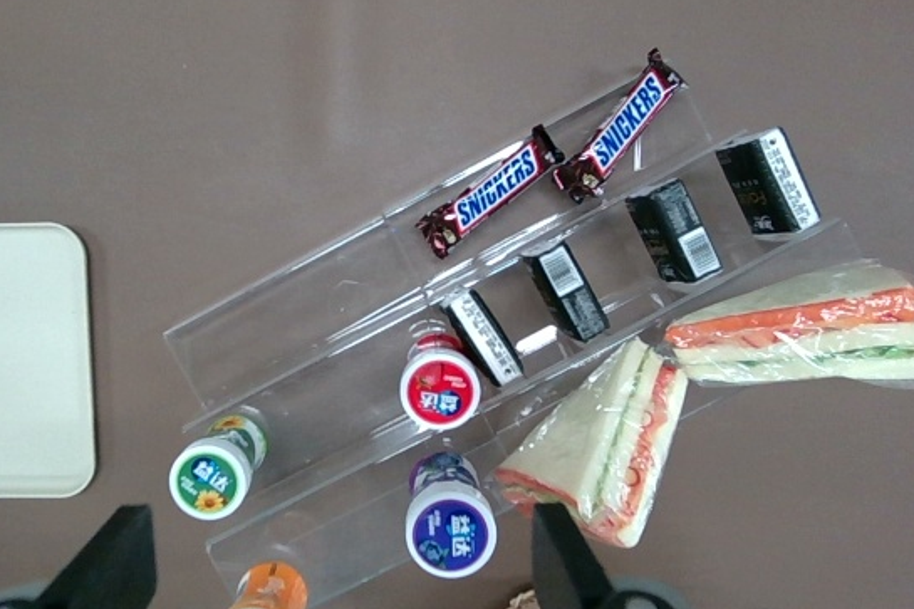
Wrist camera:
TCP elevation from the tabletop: 45 cm.
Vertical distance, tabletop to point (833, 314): 22 cm.
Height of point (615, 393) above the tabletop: 19 cm.
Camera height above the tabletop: 60 cm.
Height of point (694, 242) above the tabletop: 14 cm.
